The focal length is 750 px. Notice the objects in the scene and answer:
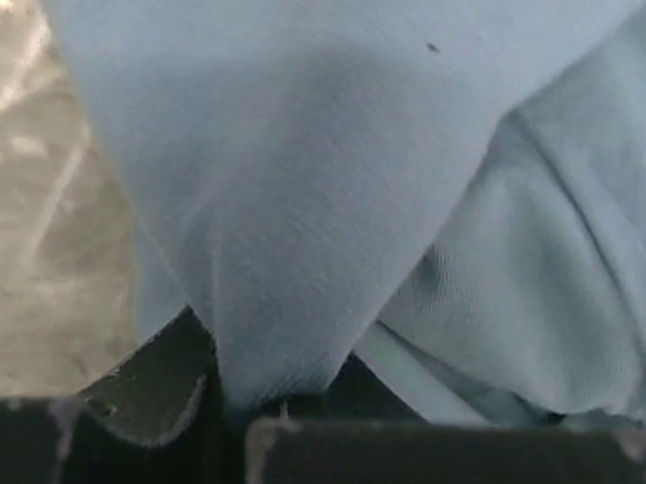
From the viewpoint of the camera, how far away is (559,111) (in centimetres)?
22.1

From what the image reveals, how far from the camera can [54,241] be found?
19.3 cm

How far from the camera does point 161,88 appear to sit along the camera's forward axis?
158mm

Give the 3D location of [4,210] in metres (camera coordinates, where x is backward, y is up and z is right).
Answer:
(-0.187, 0.008, -0.081)

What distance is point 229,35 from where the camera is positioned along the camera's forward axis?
157 mm

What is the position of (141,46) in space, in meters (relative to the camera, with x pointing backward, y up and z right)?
(-0.163, 0.044, -0.041)

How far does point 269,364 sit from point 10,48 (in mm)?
131

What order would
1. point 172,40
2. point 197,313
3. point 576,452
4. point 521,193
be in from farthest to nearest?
point 521,193, point 172,40, point 197,313, point 576,452

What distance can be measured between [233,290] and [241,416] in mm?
29

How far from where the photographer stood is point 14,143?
0.185 meters

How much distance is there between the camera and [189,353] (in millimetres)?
95

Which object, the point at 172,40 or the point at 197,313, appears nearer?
the point at 197,313

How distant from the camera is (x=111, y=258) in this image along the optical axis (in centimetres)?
20.0

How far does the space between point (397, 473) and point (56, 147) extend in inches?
6.91

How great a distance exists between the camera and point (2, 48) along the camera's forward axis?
0.588ft

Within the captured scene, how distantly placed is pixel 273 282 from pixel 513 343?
12.3 cm

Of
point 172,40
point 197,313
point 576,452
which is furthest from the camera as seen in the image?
point 172,40

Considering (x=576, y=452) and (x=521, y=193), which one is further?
(x=521, y=193)

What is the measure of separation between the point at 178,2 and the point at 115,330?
0.091m

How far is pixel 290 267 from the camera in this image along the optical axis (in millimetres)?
110

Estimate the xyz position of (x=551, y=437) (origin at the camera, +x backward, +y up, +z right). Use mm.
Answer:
(-34, -9, 10)

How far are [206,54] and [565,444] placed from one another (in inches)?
5.39
